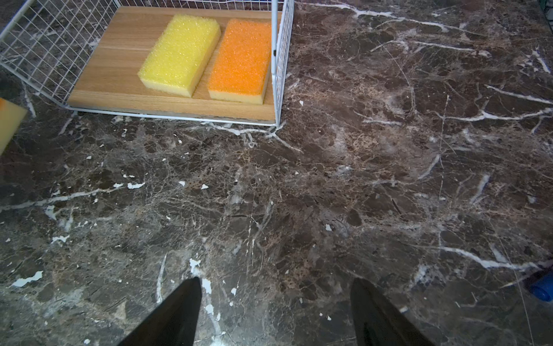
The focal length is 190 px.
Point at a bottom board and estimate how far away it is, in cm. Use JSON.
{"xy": [110, 88], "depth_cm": 27.1}
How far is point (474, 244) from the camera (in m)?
0.20
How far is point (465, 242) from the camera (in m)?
0.20
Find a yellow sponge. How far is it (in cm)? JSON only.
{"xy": [173, 66], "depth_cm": 25.2}
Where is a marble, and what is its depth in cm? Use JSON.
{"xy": [396, 188], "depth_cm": 22.3}
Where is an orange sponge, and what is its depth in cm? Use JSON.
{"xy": [239, 78], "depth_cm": 24.2}
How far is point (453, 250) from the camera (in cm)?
20.0
